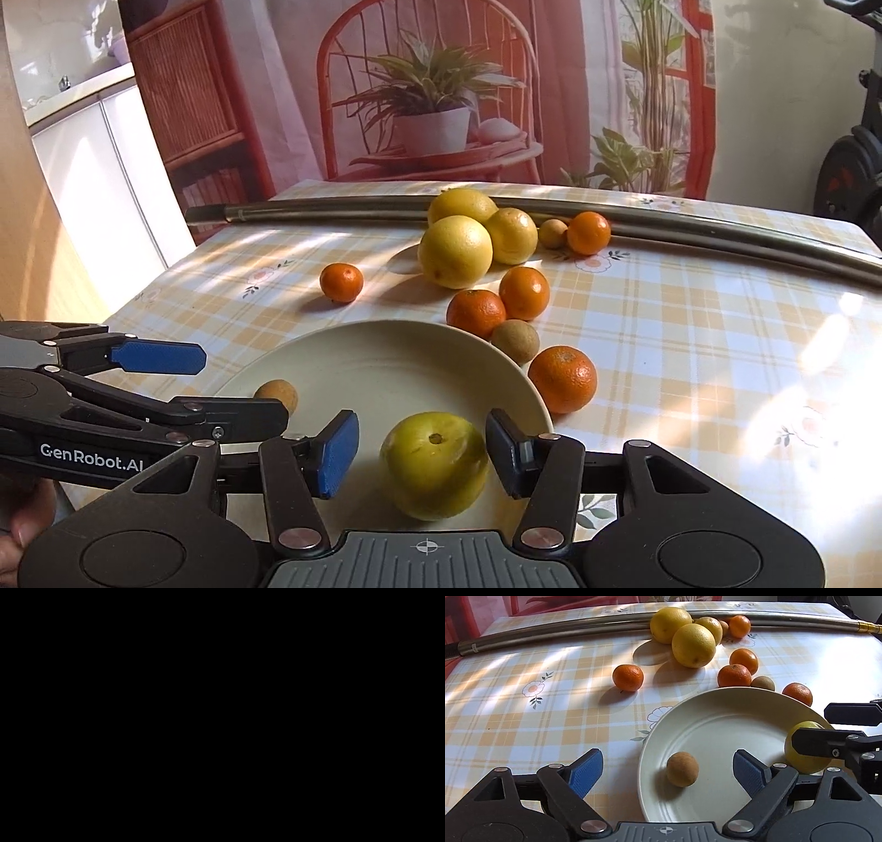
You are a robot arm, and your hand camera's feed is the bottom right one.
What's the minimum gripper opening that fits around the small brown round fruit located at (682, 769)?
about 2.6 centimetres
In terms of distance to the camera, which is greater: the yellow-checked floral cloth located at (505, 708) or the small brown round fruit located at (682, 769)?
the yellow-checked floral cloth
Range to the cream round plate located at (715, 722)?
about 23.4 centimetres
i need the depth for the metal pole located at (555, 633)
about 36.1 centimetres
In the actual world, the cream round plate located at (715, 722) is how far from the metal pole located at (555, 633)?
about 28.4 centimetres
